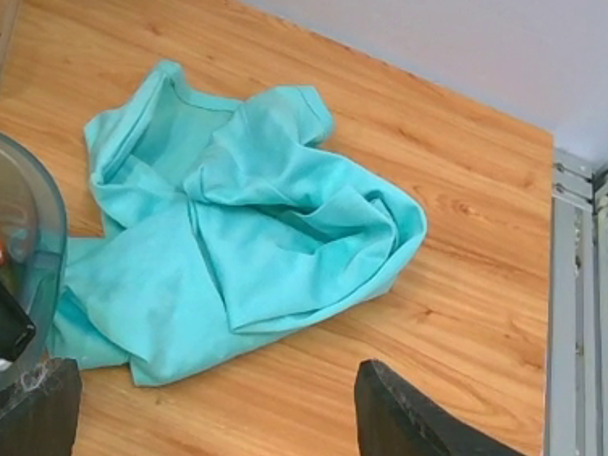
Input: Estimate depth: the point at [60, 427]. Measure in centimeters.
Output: It's 12.9 cm away.
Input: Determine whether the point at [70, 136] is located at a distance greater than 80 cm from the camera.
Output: Nope.
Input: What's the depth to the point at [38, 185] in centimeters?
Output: The camera is 39.5 cm from the point at [38, 185].
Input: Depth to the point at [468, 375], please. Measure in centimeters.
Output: Somewhere near 51.9 cm.
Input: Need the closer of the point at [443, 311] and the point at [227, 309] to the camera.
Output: Pretty sure it's the point at [227, 309].
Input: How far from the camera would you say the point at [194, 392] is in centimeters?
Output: Close to 43.8 cm.
